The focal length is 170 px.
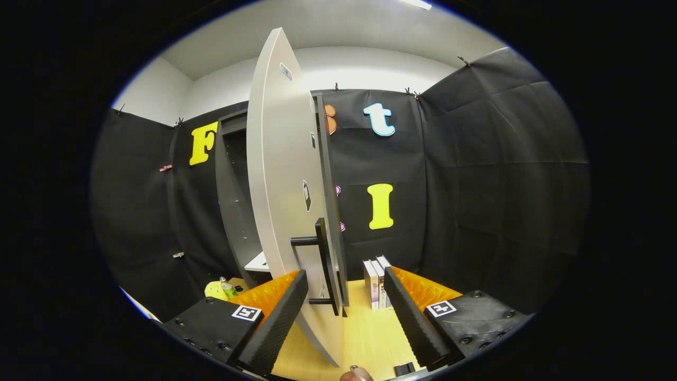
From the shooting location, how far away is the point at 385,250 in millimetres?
1065

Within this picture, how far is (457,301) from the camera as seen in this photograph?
0.062m

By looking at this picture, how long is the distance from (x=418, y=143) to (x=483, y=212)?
0.662 meters

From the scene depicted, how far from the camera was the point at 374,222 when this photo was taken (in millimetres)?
1036

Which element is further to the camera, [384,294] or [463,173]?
[463,173]

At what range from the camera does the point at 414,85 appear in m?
1.034

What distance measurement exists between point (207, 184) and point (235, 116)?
2.106 ft

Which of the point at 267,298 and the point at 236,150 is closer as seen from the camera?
the point at 267,298

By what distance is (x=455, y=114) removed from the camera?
2.314 ft

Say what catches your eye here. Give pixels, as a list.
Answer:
- open cabinet door (280, 184)

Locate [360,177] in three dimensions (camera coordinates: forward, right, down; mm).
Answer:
(1000, 104, -133)

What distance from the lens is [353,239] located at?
1.031 m

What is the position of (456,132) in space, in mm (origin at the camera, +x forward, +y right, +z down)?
(737, 621, -407)

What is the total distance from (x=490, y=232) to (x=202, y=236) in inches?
63.67

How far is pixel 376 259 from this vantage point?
696 mm

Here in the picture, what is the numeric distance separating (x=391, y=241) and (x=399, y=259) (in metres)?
0.175

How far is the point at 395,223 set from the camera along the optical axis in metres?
1.053

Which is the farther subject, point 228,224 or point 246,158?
point 246,158
